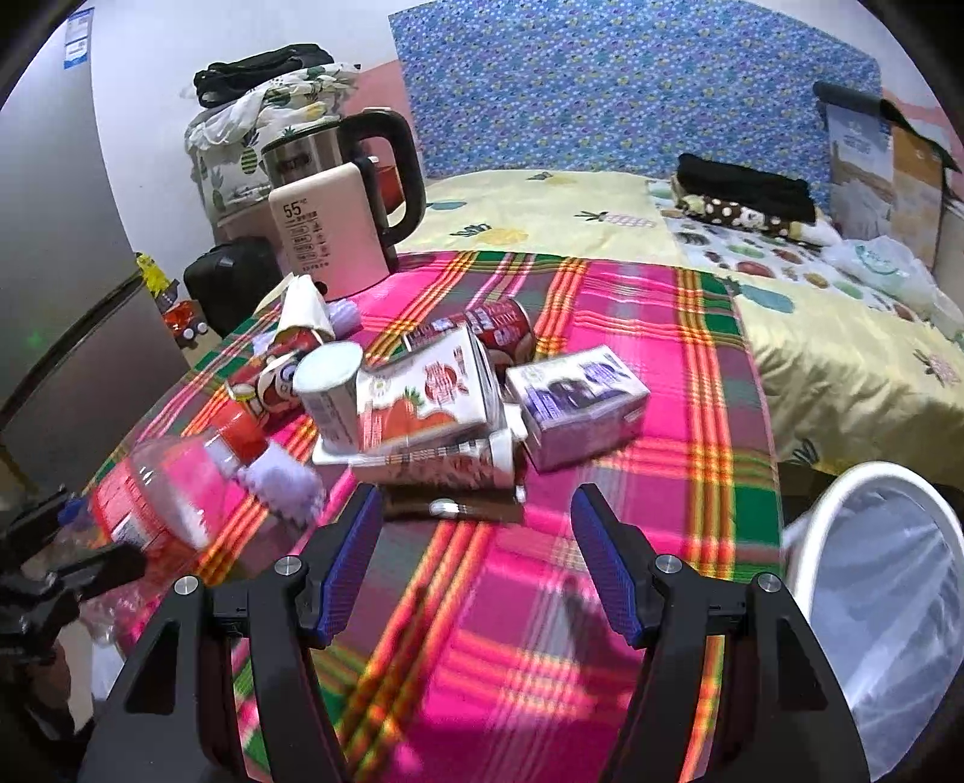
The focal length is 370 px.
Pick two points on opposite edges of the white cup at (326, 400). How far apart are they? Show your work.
Actual span ~ 6.6 cm
Endpoints: (324, 445), (329, 343)
Span in the image = sqrt((329 - 324)**2 + (445 - 343)**2) = 102 px
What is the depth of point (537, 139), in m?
1.098
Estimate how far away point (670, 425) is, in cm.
21.4
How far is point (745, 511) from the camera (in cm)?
15.9
